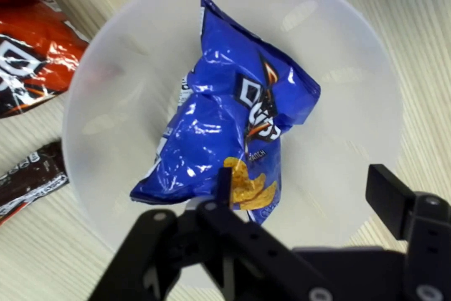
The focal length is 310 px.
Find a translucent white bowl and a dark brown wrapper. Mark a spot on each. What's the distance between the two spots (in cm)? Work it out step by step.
Translucent white bowl: pixel (350, 125), depth ≈ 24.2 cm
Dark brown wrapper: pixel (20, 184), depth ≈ 23.4 cm
Difference in the image plane ≈ 25.9 cm
Depth difference = 24.2 - 23.4 = 0.8 cm
Total distance = √(difference in the image plane² + depth difference²) = √(25.9² + 0.8²) = 25.9 cm
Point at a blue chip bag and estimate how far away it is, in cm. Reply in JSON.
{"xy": [225, 108], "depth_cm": 16.8}
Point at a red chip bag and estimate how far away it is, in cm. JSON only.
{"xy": [20, 54], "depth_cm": 17.7}
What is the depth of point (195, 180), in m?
0.167
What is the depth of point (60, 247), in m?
0.289
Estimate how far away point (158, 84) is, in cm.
23.2
